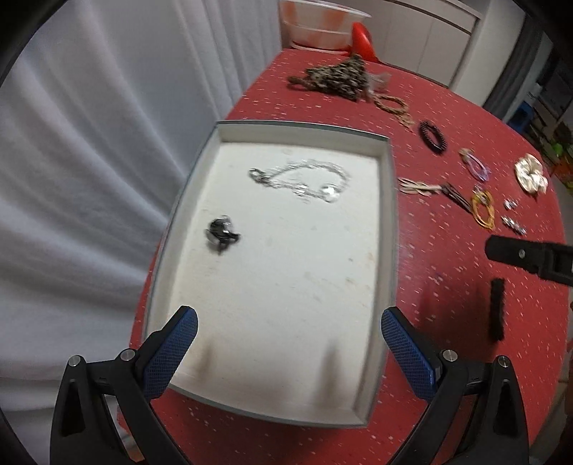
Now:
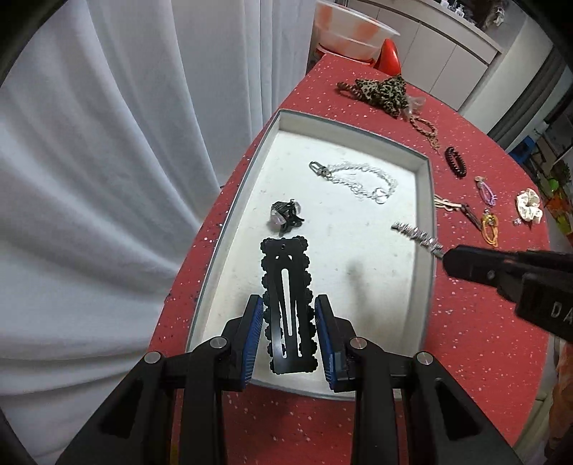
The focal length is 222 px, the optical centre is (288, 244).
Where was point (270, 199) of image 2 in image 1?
[210, 217]
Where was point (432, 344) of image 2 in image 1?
hidden
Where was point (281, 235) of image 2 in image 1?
[219, 254]
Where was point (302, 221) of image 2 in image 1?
[237, 236]
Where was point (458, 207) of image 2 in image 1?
[438, 189]
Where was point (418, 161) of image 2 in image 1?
[378, 144]
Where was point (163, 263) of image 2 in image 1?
hidden
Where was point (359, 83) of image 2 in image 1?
[311, 72]
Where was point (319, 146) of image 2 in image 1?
[263, 150]
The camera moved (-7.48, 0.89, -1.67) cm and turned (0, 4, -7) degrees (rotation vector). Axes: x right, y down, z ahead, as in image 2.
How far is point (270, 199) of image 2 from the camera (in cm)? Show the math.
Same point in image 1: (210, 217)
Lens distortion: small
Corrected for the turn = (210, 217) rotated by (0, -4, 7) degrees = (196, 206)
Shift in x = 196 - 270 = -74 px
Pixels from centre = 196 - 288 = -92 px
Depth = (focal length * move right - pixels from centre * move ahead) / shift = (222 * (-7.48) - (-92) * (-1.67)) / (-74) = (-1660.56 - 153.64) / (-74) = -1814.2 / (-74) = 24.5 cm
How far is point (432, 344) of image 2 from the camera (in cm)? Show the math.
Same point in image 1: hidden, so can't triangulate
Depth by eye ≈ 19.7 cm
